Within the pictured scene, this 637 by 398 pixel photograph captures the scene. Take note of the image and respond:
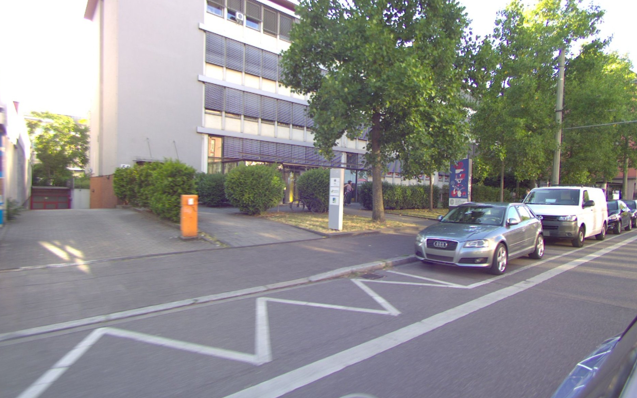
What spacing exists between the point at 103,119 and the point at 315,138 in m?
18.4

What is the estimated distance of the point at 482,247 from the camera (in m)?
6.52

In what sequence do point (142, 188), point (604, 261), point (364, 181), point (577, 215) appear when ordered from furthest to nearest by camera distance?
point (364, 181) > point (142, 188) > point (577, 215) > point (604, 261)

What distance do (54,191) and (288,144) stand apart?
2677 cm

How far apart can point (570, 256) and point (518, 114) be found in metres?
17.4

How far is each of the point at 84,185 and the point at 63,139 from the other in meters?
12.7

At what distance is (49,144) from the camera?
4148cm

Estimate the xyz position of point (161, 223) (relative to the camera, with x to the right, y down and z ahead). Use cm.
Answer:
(-546, 82, 1175)

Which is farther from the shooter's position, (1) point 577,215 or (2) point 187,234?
(1) point 577,215

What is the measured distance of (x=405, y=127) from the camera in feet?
42.7

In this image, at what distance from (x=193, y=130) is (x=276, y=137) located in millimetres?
6362

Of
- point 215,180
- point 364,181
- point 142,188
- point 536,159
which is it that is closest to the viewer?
point 142,188

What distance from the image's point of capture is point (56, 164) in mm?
42235

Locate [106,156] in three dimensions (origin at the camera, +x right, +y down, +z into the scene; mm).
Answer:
(-13947, -2711, 22169)

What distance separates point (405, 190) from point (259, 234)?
44.6ft

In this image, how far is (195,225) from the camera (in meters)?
10.6

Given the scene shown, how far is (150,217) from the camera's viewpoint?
1324 centimetres

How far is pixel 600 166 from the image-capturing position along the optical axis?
31.6m

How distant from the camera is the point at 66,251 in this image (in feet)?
24.0

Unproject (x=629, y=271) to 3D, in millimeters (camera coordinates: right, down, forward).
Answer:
(6275, 1414, 6853)

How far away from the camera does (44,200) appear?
3488 centimetres

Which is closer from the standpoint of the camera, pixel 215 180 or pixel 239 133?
pixel 215 180

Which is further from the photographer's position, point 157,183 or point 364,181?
point 364,181
